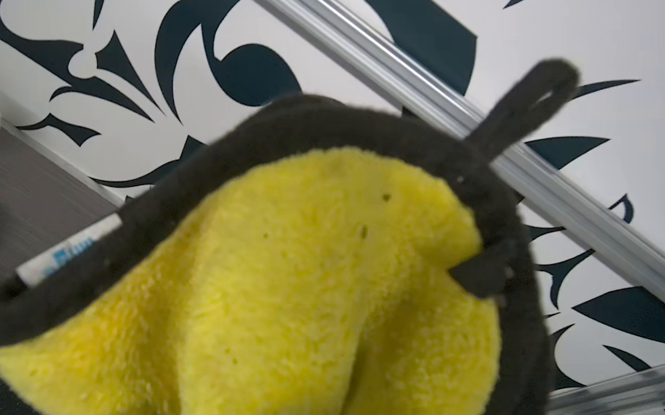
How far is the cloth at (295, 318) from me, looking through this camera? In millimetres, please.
Roughly 66mm.
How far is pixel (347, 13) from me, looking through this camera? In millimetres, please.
Roughly 389mm.
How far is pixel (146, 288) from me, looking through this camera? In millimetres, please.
Roughly 62mm.
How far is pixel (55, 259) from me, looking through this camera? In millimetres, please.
Roughly 58mm.
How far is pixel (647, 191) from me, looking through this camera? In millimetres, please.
Roughly 433mm.
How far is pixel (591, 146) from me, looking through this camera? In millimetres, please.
Roughly 424mm.
